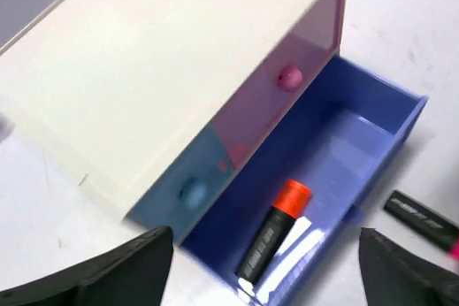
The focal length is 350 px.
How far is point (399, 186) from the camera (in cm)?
34.6
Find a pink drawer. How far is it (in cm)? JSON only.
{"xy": [248, 117], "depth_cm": 24.8}
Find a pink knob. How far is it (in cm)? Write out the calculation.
Pixel: (289, 81)
Edges: (281, 88), (299, 70)
Size in the image = √((299 − 281)² + (88 − 70)²) = 25 px
Real size ≈ 1.9 cm
Distance = focal length × real size / size in the image = 350 × 1.9 / 25 = 26.6 cm
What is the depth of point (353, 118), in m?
0.374
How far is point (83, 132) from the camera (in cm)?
21.3
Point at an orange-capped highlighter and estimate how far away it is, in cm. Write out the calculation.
Pixel: (289, 203)
Edges: (242, 278), (302, 184)
Size in the image = √((302 − 242)² + (278 − 184)²) = 112 px
Real size ≈ 10.4 cm
Distance = focal length × real size / size in the image = 350 × 10.4 / 112 = 32.5 cm
